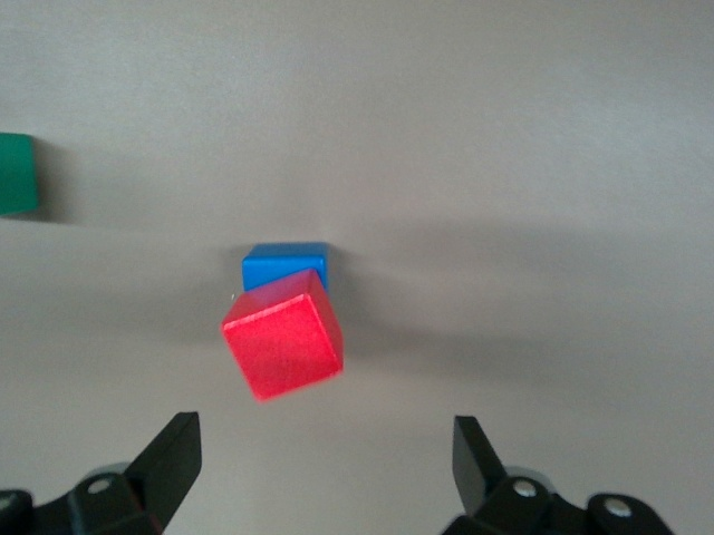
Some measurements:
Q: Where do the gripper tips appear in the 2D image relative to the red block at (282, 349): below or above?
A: In the 2D image, the gripper tips are below the red block at (282, 349).
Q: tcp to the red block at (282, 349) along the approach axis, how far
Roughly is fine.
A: 60 mm more.
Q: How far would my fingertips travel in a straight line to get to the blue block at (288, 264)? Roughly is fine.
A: About 119 mm from the blue block at (288, 264).
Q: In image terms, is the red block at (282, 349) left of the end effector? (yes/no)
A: yes
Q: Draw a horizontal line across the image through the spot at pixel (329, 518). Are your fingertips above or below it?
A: In the image, the fingertips are above the spot at pixel (329, 518).
